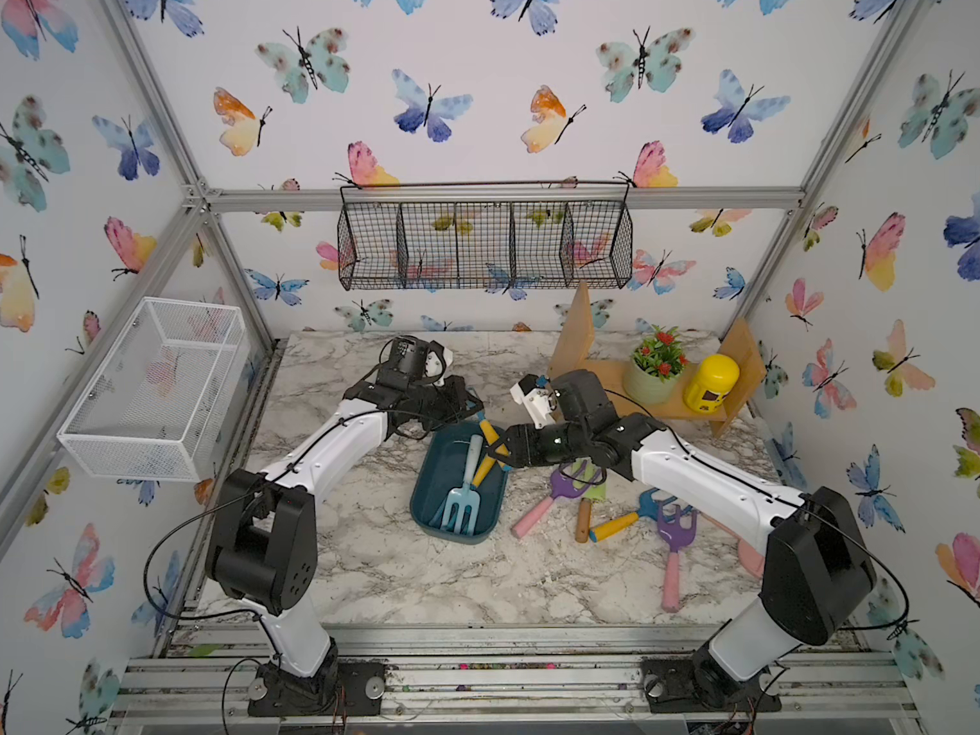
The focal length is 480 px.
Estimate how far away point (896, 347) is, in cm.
76.8
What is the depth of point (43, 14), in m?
0.64
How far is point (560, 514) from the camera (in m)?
0.94
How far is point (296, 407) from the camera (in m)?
1.11
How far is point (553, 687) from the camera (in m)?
0.77
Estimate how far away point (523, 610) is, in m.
0.83
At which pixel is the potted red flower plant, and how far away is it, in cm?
(662, 344), 90.1 cm
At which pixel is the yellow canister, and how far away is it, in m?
(716, 375), 0.921 m
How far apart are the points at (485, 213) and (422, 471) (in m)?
0.52
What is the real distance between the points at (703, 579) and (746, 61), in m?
0.88
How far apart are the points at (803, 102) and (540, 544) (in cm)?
91.0
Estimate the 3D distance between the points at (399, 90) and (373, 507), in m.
0.76
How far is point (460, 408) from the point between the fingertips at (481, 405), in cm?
11.4
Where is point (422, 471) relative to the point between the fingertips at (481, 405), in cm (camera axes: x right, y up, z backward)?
-11.1, -12.9, -4.8
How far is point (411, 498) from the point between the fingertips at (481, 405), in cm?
21.5
